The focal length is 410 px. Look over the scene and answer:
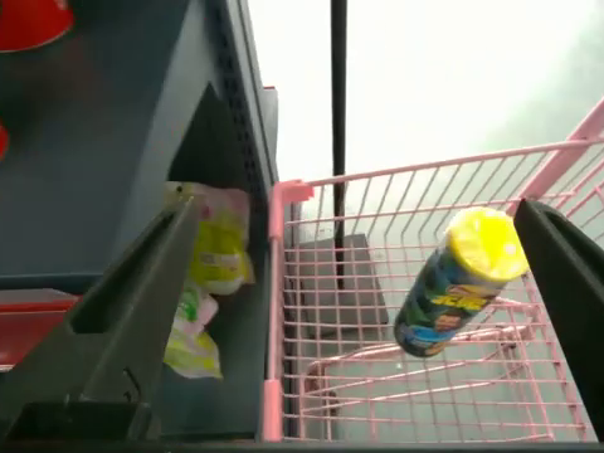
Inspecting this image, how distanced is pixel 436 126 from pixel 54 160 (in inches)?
57.56

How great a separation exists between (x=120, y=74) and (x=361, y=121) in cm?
134.9

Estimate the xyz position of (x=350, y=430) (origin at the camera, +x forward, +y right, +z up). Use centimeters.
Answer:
(87.7, 10.6, -44.1)

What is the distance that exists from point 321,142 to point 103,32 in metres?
1.134

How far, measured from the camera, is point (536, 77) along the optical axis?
64.78 inches

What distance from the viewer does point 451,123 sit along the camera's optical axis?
4.926ft

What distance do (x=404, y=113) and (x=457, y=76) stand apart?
35.2cm

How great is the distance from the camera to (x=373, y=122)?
1.520m

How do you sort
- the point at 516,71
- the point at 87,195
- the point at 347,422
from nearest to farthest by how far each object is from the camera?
the point at 87,195, the point at 347,422, the point at 516,71

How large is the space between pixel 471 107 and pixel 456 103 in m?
0.059

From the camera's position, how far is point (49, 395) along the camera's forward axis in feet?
0.217

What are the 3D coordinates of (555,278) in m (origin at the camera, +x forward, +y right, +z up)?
(0.099, 0.064, -0.013)

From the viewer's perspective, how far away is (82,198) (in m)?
0.204

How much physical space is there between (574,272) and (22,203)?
233mm

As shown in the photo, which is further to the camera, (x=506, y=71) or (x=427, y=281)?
(x=506, y=71)

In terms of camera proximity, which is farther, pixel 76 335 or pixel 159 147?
pixel 159 147

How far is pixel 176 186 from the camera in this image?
467mm

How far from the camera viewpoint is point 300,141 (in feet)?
4.571

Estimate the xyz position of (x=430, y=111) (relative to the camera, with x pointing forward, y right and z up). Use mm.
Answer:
(1545, 496, 442)

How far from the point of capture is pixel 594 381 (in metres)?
0.083

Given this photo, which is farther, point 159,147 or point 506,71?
point 506,71

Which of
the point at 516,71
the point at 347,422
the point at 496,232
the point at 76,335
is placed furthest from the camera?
the point at 516,71

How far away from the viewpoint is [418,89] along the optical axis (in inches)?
64.02
